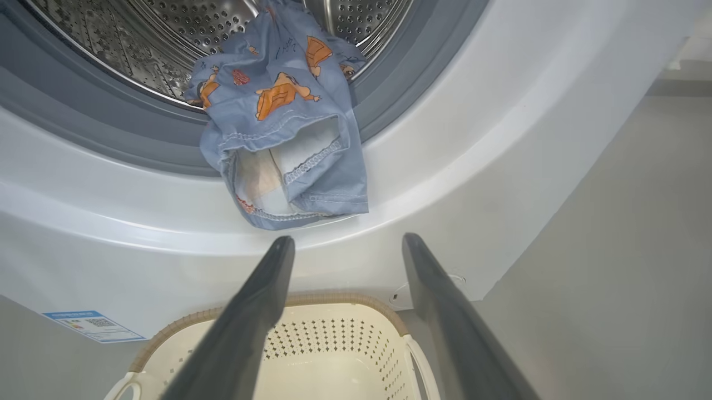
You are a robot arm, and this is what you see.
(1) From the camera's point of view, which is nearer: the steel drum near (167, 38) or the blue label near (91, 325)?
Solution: the blue label
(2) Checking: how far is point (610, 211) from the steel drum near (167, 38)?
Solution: 34.8 in
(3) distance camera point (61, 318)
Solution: 11.6 in
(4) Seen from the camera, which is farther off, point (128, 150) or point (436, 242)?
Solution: point (436, 242)
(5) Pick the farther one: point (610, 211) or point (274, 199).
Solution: point (610, 211)
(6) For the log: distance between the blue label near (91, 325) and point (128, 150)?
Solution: 11.3 in
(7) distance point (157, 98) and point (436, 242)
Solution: 11.4 in
